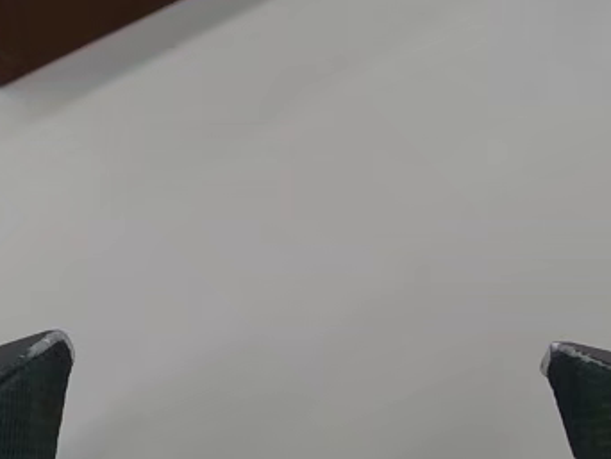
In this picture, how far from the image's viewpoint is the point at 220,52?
241mm

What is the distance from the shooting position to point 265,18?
0.26 meters

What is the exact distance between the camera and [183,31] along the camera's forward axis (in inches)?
9.70

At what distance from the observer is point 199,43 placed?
243mm

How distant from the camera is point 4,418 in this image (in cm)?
7.2

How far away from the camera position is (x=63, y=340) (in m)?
0.10

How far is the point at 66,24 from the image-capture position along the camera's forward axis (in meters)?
0.22

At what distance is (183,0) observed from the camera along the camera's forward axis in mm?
257
